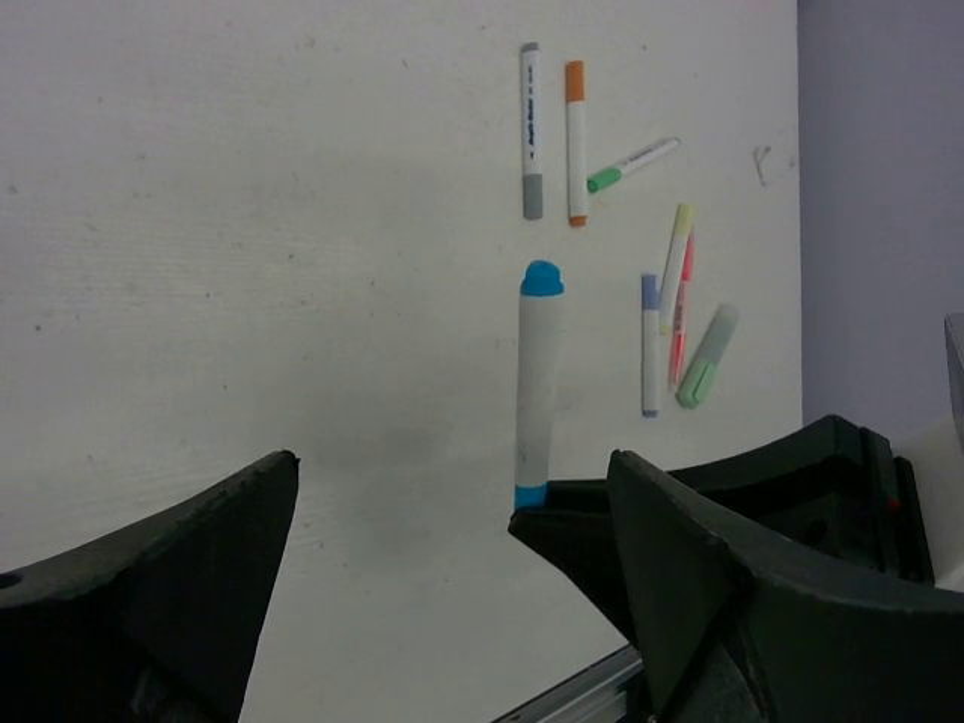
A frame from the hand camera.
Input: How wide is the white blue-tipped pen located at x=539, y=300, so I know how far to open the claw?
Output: 0.012 meters
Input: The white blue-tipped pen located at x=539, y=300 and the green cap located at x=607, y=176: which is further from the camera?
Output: the green cap
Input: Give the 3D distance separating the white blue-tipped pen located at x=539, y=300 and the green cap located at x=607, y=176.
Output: 0.324 meters
